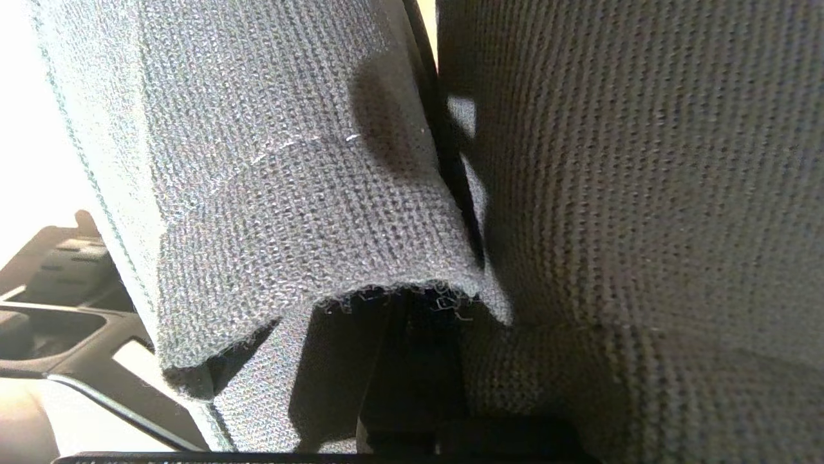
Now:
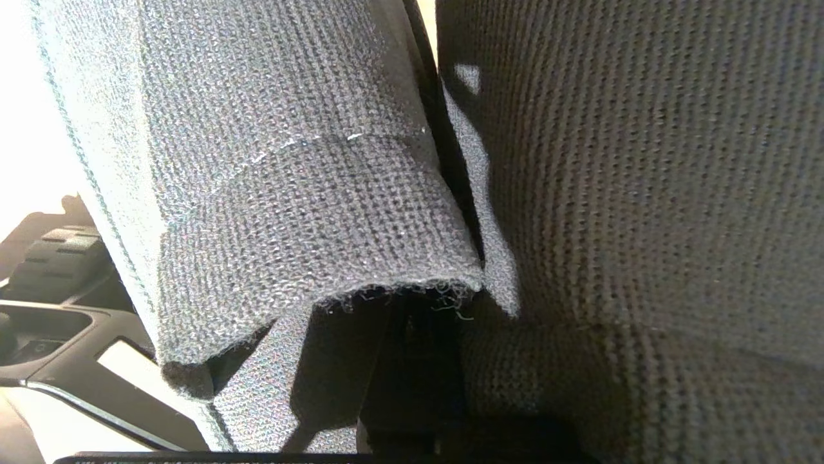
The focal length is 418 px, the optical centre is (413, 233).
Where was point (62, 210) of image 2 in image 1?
[75, 224]
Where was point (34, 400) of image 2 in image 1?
[55, 391]
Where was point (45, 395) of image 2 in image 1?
[65, 386]
